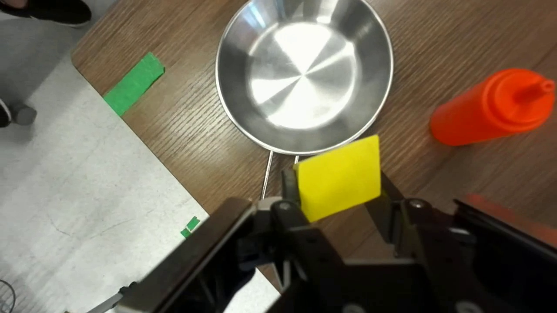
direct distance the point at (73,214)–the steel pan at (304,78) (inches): 40.6
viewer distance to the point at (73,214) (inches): 39.8
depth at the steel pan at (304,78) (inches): 10.6
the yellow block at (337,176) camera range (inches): 5.8
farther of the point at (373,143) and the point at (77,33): point at (77,33)
